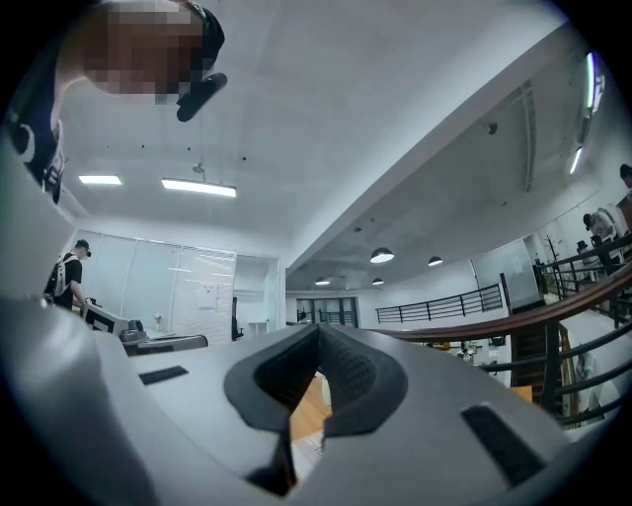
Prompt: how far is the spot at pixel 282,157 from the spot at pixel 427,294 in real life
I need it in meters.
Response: 8.101 m

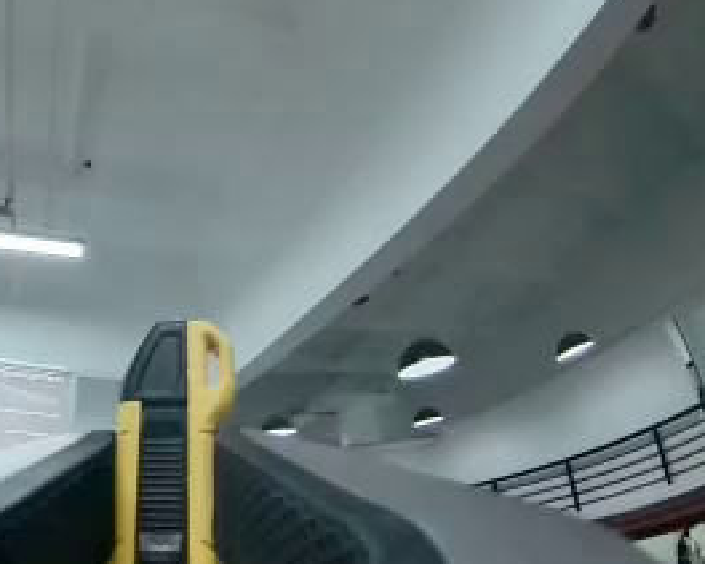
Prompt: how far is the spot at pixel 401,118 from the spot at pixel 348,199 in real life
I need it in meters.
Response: 0.480 m

